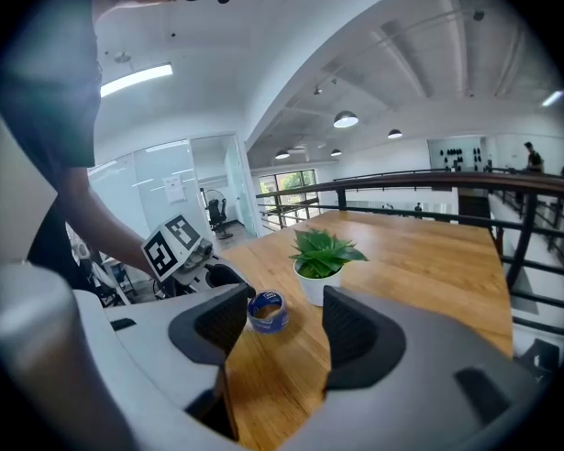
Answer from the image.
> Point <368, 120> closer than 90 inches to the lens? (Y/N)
N
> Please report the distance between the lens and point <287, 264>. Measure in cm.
Approximately 49.4 centimetres.
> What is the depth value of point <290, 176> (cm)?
Estimated at 649.6 centimetres.
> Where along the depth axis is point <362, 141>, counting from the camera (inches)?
Roughly 200.7 inches from the viewpoint.
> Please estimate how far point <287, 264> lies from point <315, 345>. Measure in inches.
Roughly 11.8 inches.
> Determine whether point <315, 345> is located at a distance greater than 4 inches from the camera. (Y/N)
Y
